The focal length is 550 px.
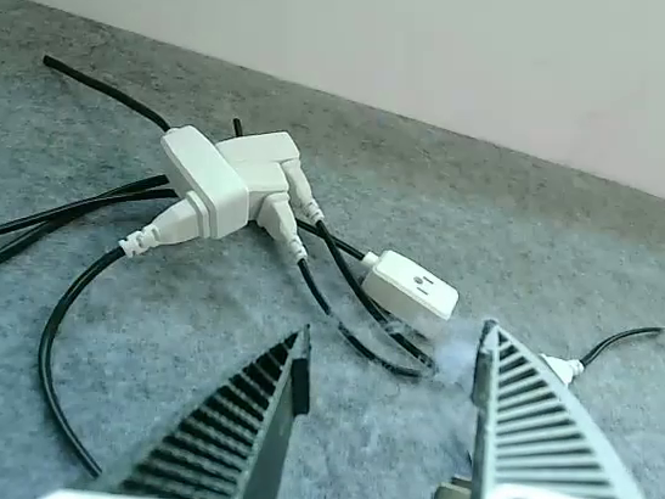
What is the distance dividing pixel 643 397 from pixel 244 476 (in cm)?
32.4

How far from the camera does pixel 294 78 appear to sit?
0.44 meters

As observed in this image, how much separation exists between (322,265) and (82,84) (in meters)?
0.19

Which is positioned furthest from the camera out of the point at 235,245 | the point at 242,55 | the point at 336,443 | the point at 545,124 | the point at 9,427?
the point at 545,124

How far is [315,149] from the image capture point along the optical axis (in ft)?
1.30

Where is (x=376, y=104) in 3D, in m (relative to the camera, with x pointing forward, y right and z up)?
(0.473, 0.037, 0.124)

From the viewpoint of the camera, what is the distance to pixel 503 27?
0.45m

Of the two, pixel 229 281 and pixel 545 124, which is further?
pixel 545 124

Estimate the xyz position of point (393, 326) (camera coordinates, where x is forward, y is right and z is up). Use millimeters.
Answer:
(289, 32, -41)

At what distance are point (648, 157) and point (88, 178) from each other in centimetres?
53.8

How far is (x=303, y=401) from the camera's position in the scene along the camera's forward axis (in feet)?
0.41

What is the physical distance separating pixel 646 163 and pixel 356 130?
1.100 ft

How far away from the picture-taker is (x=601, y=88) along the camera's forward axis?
19.78 inches

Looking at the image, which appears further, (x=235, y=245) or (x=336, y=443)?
(x=235, y=245)

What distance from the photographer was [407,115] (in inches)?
19.08

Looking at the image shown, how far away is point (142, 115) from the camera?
1.060 ft

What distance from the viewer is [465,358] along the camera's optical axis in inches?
11.41

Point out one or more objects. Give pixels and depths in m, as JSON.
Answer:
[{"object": "white multi-outlet tap", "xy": [208, 180], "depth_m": 0.250}, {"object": "white outlet socket", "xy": [411, 287], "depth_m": 0.287}]
